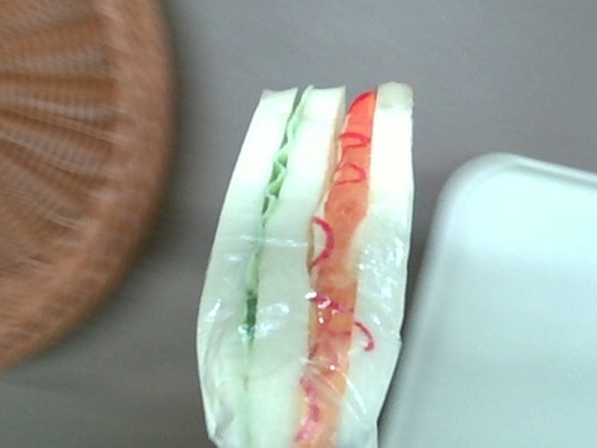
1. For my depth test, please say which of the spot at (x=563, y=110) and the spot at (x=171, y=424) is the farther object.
The spot at (x=171, y=424).
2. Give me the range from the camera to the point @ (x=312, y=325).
13.5 cm.
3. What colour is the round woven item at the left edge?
It is brown.
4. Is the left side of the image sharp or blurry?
Blurry, with visible motion blur.
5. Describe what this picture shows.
A plastic-wrapped sandwich with layered fillings is seen above a grey surface, between a round brown woven basket and a pale tray-like object with a rounded corner.
